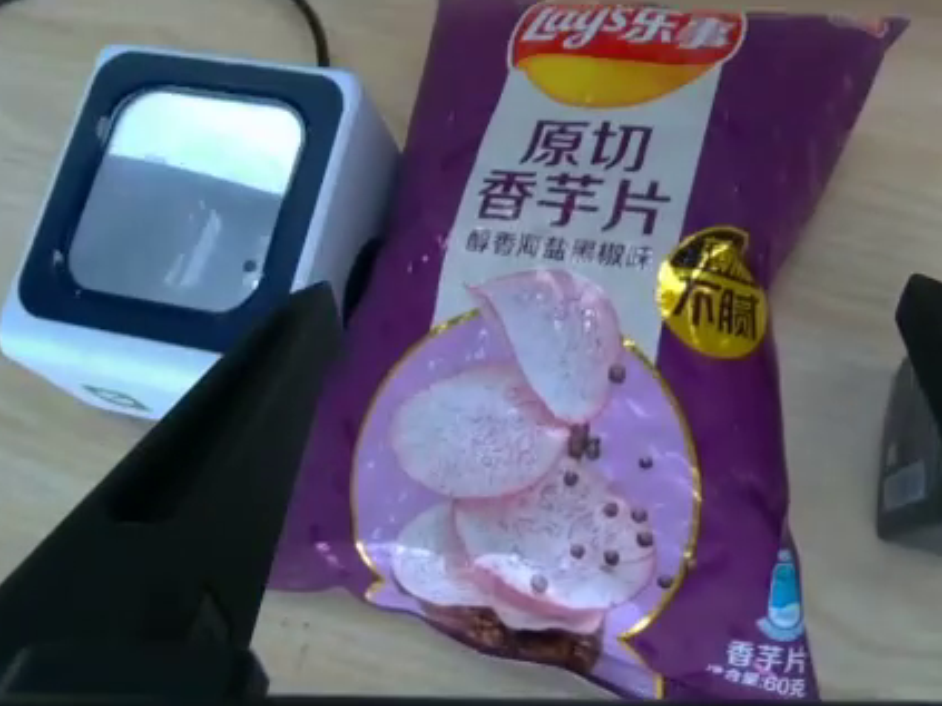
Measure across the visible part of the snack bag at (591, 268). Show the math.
True size: about 19.9 cm
Edge pixels: (541, 660), (626, 4)
Apparent size = sqrt((626 - 541)^2 + (660 - 4)^2) = 661 px
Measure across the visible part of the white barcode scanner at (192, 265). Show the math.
True size: about 12.6 cm
Edge pixels: (135, 416), (270, 62)
Apparent size = sqrt((270 - 135)^2 + (416 - 62)^2) = 379 px
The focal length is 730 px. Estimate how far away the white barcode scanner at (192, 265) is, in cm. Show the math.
Depth = focal length * true size / apparent size = 730 * 12.6 / 379 = 24.3 cm
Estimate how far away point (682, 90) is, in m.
0.22
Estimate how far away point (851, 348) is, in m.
0.26
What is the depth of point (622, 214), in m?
0.20
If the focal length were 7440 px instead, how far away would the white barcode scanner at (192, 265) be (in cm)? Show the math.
Depth = focal length * true size / apparent size = 7440 * 12.6 / 379 = 247.3 cm
